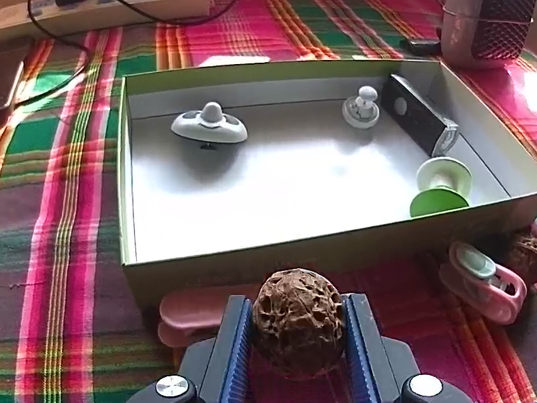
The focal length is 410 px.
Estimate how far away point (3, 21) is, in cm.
33.1
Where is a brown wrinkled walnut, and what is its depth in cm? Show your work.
Position in the image: (297, 313)
Endpoints: (253, 323), (343, 323)
Size in the image = 343 - 253 = 90 px
Real size ~ 2.4 cm
Distance = focal length * real size / size in the image = 410 * 2.4 / 90 = 10.9 cm
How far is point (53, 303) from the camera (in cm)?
16.7
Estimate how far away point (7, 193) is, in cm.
20.7
